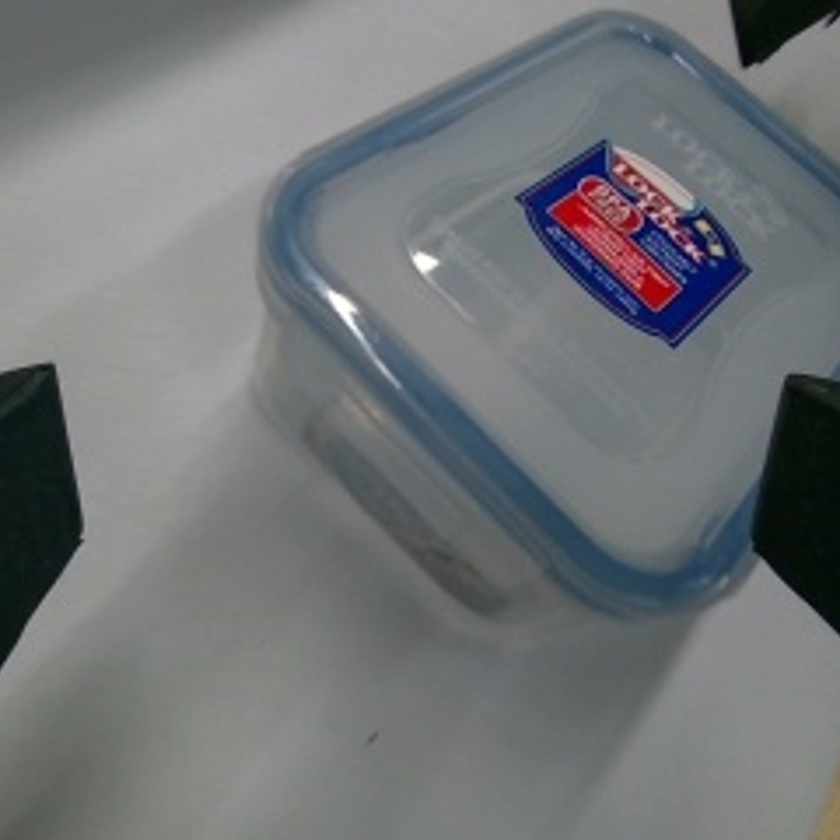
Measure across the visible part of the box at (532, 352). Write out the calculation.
Actual size ≈ 12.4 cm
Edges: (368, 517), (771, 113)
Apparent size = √((771 - 368)² + (517 - 113)²) = 571 px
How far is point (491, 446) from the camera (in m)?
0.107
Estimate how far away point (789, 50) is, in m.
0.292
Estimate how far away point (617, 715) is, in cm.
14.7
